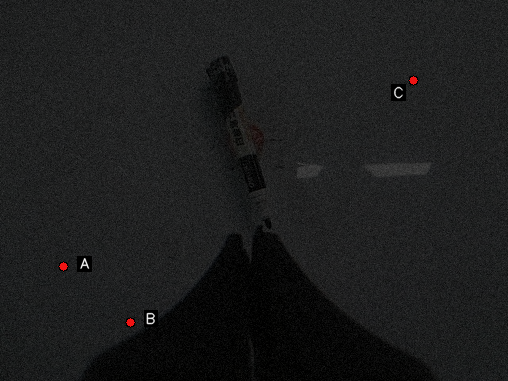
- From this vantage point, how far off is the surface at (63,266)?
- 0.333 m or so.
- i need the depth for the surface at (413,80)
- 0.325 m.
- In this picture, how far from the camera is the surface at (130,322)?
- Estimated at 0.327 m.
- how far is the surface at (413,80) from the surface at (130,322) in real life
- About 0.309 m.
